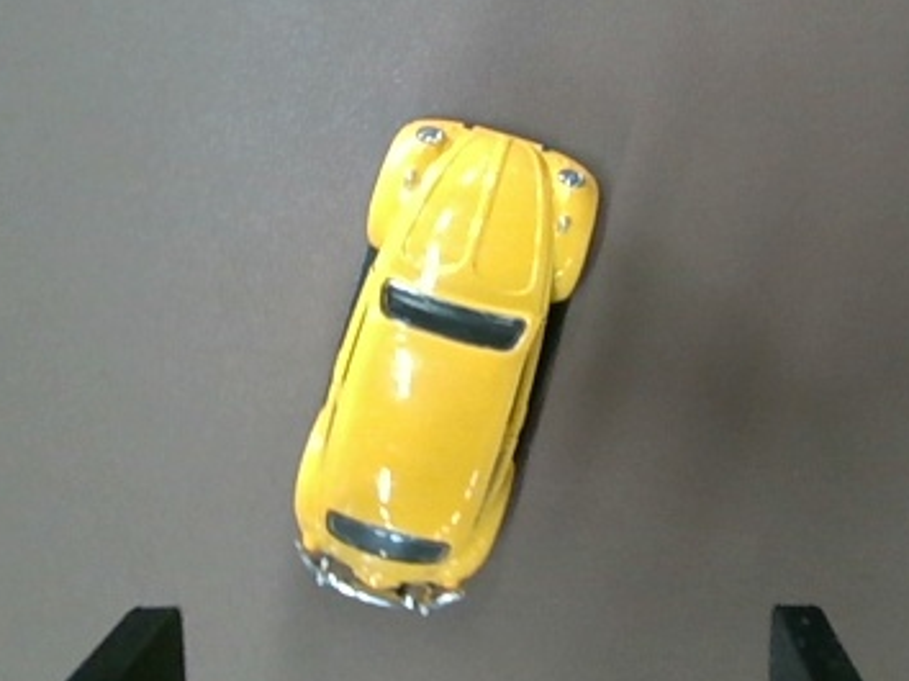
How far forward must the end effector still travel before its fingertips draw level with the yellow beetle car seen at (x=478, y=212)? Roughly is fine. 2in ahead.
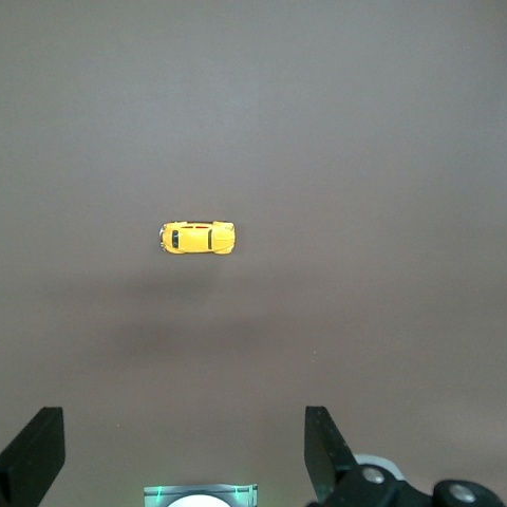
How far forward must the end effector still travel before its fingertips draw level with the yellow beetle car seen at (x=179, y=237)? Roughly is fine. 17in ahead.
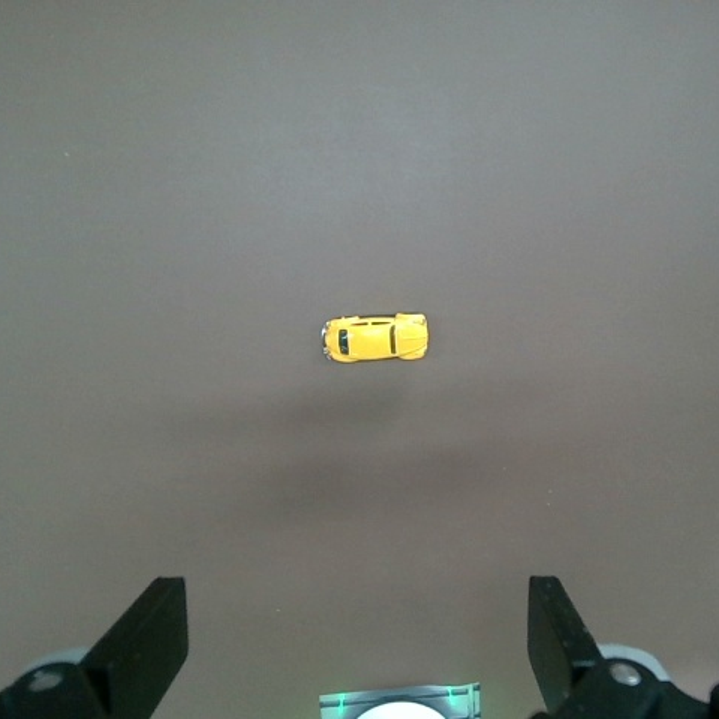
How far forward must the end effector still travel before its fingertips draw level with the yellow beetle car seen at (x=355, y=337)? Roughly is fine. 17in ahead.
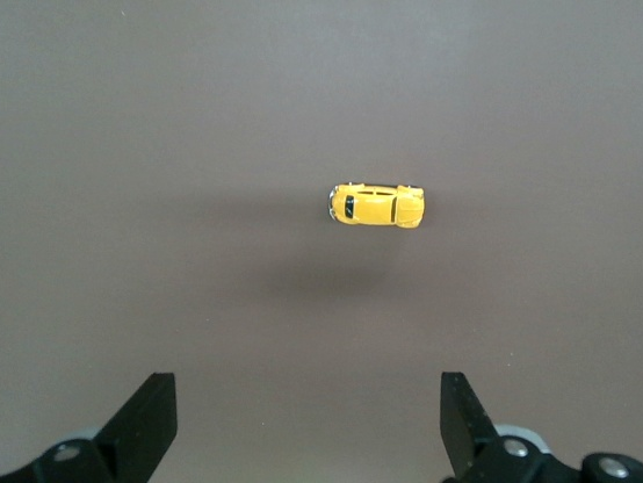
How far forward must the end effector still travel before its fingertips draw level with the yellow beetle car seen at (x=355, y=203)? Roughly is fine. 14in ahead.
